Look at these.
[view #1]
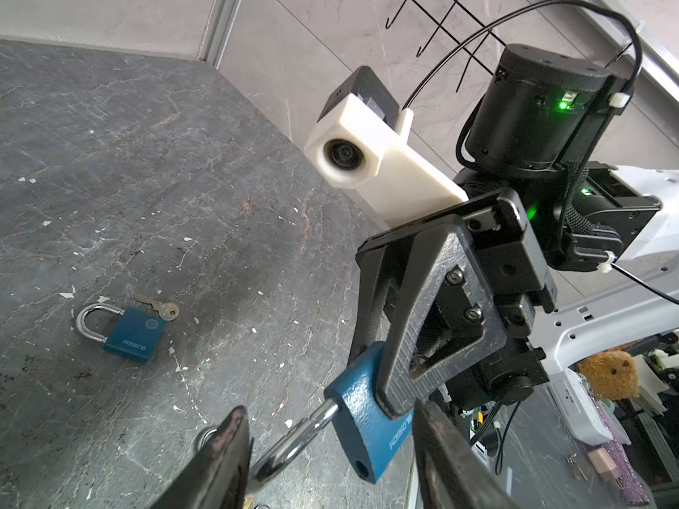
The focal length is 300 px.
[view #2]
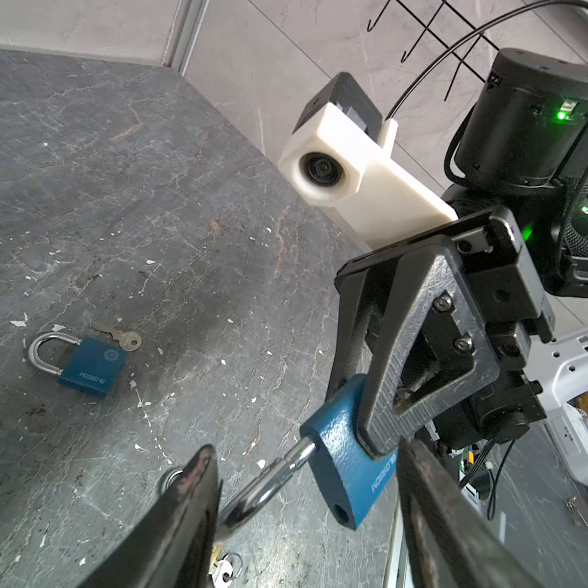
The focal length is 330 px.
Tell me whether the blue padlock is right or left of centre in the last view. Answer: left
